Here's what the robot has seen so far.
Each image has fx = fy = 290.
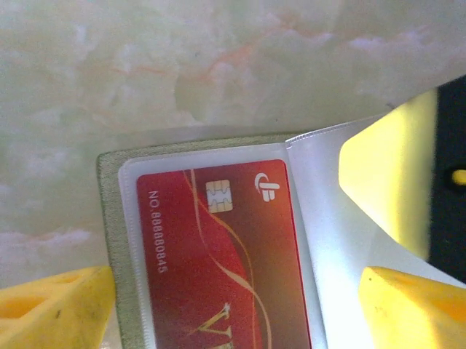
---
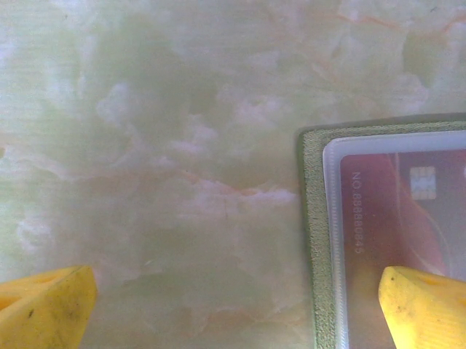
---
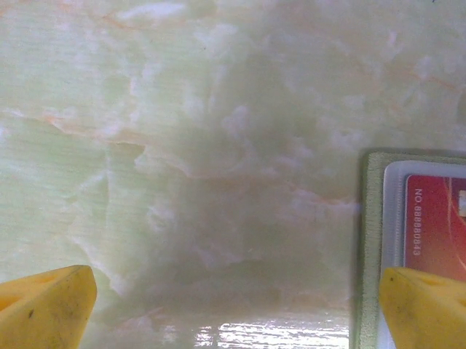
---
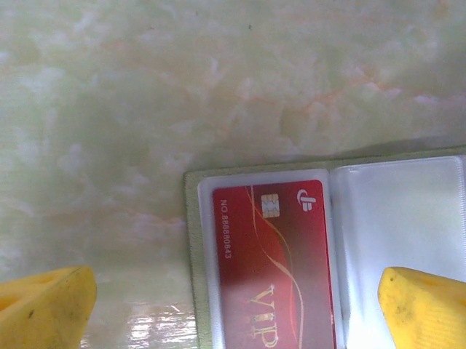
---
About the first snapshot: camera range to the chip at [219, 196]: 11.1 cm.
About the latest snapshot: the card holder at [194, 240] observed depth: 14.3 cm.
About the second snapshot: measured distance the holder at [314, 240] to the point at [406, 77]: 6.8 cm.
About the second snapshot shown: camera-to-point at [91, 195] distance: 9.9 cm.
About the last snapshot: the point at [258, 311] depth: 13.5 cm.
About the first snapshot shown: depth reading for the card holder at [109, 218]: 11.3 cm.
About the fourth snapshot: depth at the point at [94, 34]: 14.0 cm.
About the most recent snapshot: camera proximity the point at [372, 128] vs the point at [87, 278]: The point at [87, 278].
